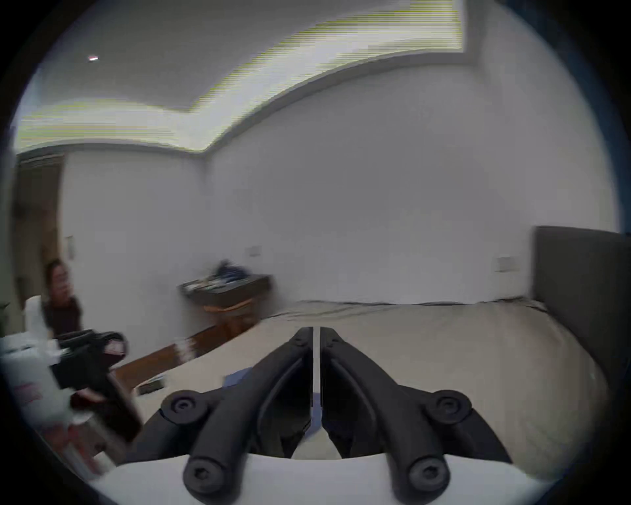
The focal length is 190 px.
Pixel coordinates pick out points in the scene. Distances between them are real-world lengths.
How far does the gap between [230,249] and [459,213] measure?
2.21m

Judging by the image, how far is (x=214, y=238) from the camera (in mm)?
2162

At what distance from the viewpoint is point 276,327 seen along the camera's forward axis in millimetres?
1169

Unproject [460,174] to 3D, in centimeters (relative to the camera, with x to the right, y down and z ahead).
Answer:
(94.9, -51.5, 91.2)

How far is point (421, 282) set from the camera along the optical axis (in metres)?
1.15

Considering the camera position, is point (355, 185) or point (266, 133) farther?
point (266, 133)

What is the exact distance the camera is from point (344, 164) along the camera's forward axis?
127.6 cm

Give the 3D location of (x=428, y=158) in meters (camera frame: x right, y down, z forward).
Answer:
(0.752, -0.630, 0.999)

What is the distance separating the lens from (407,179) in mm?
1094

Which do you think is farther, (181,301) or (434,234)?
(181,301)

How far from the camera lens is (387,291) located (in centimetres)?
127.9

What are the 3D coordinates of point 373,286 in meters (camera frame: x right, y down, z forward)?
(0.428, 0.245, 1.328)

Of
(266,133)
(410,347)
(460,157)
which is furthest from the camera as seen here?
(266,133)

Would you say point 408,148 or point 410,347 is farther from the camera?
point 408,148

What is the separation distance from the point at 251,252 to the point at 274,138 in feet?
3.82

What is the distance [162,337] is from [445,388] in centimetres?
246.9

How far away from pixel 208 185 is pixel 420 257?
8.153ft

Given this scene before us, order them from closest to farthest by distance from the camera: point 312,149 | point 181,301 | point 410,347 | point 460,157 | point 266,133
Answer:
point 410,347 < point 460,157 < point 312,149 < point 266,133 < point 181,301

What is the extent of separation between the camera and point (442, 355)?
0.61 metres

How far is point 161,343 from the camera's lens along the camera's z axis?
1.47 metres

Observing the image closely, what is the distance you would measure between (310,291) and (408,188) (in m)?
1.14

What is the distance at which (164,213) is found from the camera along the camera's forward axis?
1.64 meters

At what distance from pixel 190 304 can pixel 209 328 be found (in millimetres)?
402
